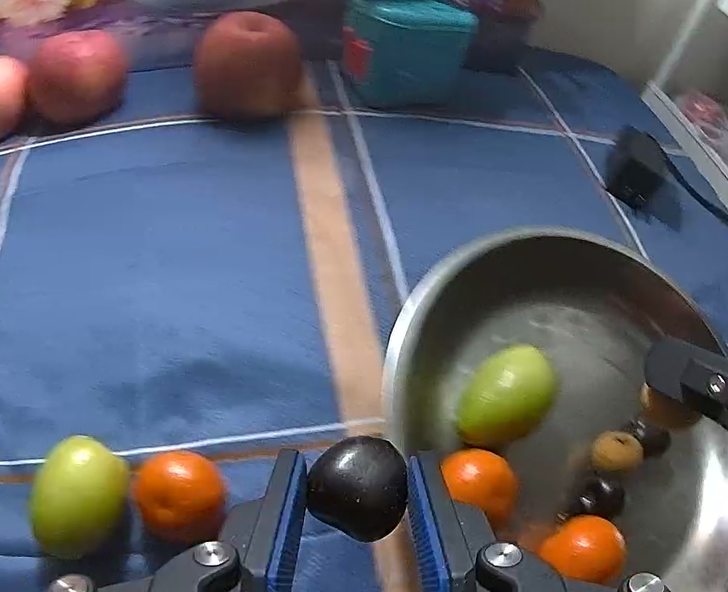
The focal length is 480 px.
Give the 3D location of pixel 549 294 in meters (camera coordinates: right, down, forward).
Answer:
(0.109, -0.002, 0.266)

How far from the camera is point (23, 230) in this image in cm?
23.4

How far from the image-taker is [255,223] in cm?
26.0

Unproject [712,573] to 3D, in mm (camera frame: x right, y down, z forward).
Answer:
(186, 140, 170)

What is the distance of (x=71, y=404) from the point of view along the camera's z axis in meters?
0.188

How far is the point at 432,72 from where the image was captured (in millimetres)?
328

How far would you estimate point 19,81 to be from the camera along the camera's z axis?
10.22 inches

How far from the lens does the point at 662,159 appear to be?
0.333m

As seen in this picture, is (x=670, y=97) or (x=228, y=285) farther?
(x=670, y=97)

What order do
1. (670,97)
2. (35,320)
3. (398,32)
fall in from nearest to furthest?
(35,320) → (398,32) → (670,97)

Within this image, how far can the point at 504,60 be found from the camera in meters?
0.413

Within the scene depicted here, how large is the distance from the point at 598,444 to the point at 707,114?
515 mm

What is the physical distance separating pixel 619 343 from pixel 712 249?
19.2 cm

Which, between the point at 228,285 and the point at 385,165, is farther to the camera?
the point at 385,165

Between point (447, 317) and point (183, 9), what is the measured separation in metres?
0.312

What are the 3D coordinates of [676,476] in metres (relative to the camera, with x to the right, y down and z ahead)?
(0.183, 0.099, 0.220)

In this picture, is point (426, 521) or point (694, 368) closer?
point (426, 521)

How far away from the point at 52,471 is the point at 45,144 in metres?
0.246

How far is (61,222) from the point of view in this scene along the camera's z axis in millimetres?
241

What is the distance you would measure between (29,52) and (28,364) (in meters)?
0.276

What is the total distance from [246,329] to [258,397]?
3.4cm

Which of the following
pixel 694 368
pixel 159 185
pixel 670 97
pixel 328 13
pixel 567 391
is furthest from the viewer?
pixel 670 97

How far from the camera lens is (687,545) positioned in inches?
7.63
